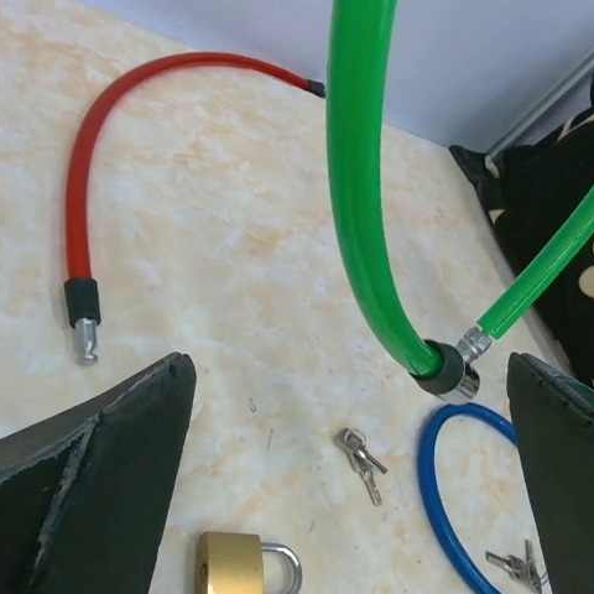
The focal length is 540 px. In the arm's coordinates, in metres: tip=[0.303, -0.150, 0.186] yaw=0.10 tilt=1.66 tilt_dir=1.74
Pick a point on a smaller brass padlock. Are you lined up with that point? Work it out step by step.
Smaller brass padlock: at (230, 568)
Going straight down, the gripper lands at: (134, 559)
Gap right in the image: about 0.044 m
Gap up in the image: about 0.003 m
Image right, in the arm's axes = (cos(yaw), sin(yaw)) = (cos(0.10), sin(0.10)) = (0.995, 0.100)
Image up, in the arm's axes = (-sin(yaw), cos(yaw)) = (-0.100, 0.995)
Move = gap right * image right + gap up * image up = 0.044 * (0.995, 0.100) + 0.003 * (-0.100, 0.995) = (0.043, 0.007) m
Target = tip + move = (0.303, -0.150) + (0.043, 0.007) = (0.346, -0.143) m
Distance to move = sqrt(0.043^2 + 0.007^2) = 0.044 m
Lined up (within 0.02 m)? 0.044 >= 0.02, so no
